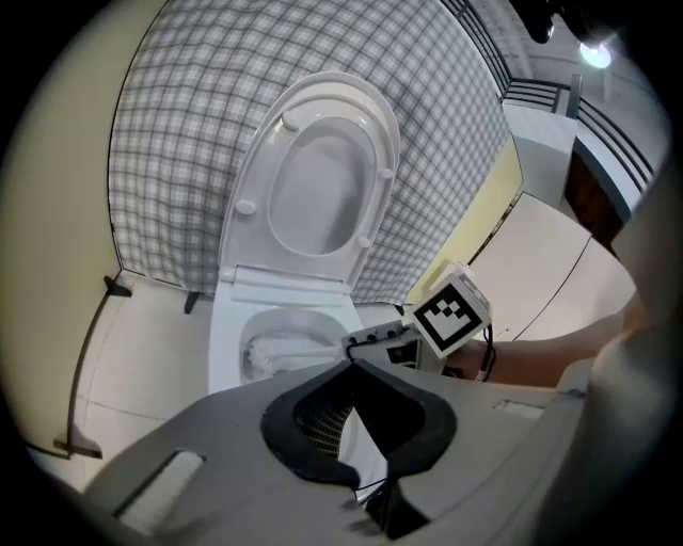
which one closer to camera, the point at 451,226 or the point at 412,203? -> The point at 412,203
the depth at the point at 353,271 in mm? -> 499 mm
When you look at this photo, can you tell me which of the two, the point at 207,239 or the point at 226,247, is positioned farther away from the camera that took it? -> The point at 207,239
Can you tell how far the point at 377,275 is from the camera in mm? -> 1035 mm
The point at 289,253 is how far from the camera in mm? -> 370 mm
